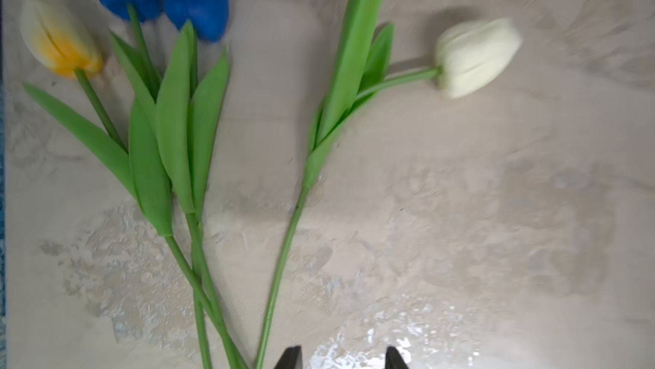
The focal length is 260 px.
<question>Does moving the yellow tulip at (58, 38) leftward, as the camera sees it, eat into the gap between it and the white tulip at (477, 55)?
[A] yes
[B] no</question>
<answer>[B] no</answer>
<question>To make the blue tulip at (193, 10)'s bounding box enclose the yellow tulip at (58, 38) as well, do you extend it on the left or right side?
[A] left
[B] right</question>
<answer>[A] left</answer>
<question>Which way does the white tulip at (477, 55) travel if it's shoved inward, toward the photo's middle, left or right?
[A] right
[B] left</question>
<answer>[B] left</answer>
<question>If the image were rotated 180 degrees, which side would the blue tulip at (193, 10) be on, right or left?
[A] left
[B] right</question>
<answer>[B] right</answer>
